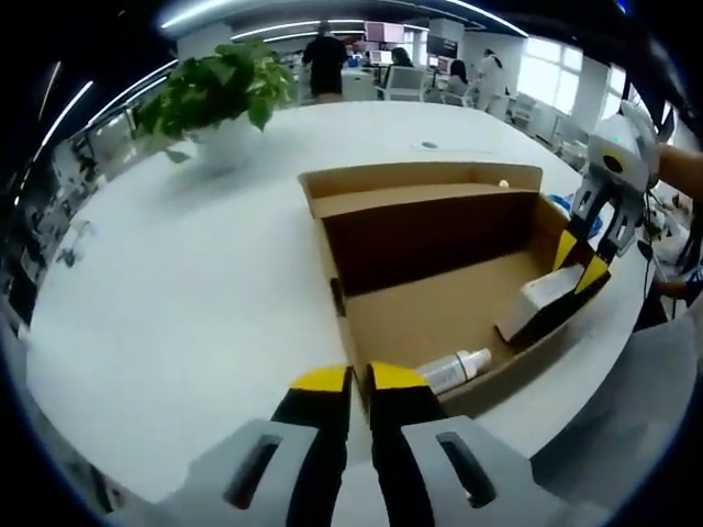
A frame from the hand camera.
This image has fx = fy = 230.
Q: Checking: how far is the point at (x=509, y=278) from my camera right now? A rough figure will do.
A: about 25 cm
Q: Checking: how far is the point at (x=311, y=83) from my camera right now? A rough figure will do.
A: about 205 cm
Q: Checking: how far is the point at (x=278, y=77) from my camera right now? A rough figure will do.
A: about 36 cm
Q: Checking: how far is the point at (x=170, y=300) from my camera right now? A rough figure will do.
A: about 23 cm
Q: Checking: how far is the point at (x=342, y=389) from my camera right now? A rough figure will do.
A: about 8 cm
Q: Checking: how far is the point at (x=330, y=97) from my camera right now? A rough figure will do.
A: about 219 cm
